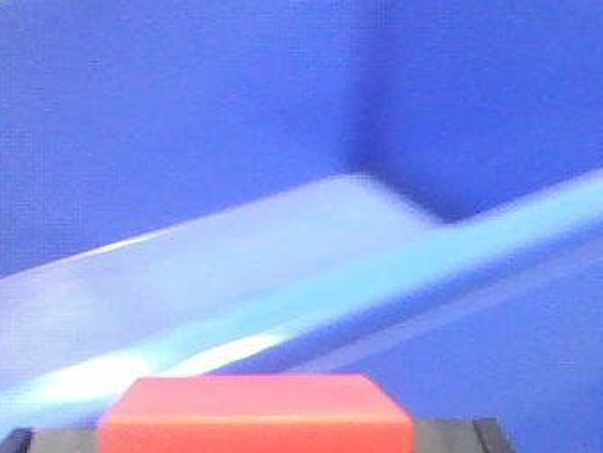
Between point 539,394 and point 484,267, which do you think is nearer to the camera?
point 484,267

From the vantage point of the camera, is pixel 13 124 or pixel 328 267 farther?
pixel 328 267

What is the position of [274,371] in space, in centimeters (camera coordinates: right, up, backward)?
(-0.6, -3.3, -20.0)

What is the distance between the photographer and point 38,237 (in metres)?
0.53

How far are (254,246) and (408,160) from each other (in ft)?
0.43

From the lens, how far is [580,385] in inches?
11.47

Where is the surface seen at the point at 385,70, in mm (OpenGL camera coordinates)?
(58, 107, -615)

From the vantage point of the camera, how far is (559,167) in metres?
0.50

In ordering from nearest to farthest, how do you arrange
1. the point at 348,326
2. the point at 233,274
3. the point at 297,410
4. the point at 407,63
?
1. the point at 297,410
2. the point at 348,326
3. the point at 233,274
4. the point at 407,63

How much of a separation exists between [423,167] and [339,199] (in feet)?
0.20

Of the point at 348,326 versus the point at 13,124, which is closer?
the point at 348,326

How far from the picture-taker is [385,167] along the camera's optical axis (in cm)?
63.8

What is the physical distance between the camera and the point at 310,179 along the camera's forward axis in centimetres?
62.1

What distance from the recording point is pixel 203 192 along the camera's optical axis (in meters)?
0.58

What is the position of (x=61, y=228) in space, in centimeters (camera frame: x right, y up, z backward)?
(-14.6, -0.1, -53.1)

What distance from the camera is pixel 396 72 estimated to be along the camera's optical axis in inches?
23.94

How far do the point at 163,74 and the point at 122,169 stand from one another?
0.06 meters

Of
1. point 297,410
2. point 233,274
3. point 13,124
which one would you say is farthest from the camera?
point 233,274

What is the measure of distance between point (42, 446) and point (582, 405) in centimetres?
23.3

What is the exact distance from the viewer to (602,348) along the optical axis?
293mm

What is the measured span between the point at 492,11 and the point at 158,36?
0.636 ft

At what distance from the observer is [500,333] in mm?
254

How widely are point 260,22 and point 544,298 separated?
342 millimetres
